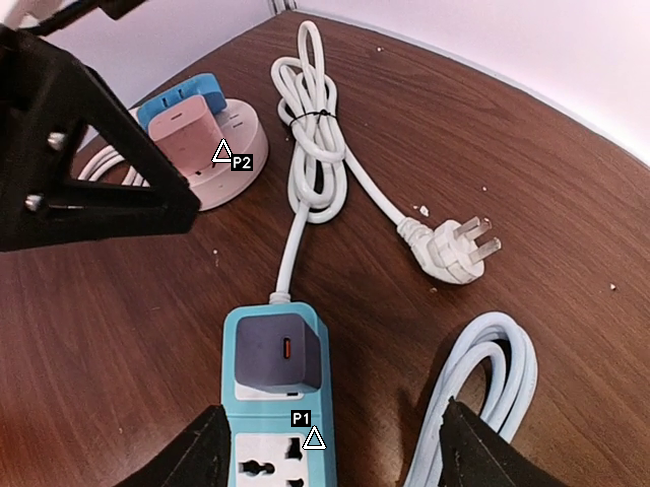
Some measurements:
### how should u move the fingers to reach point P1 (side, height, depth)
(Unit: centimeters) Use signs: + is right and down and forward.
(-0.9, +4.5, +2.5)

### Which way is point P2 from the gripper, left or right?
left

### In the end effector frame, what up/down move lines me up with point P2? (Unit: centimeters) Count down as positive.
-5.4

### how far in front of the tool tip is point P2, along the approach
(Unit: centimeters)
17.0

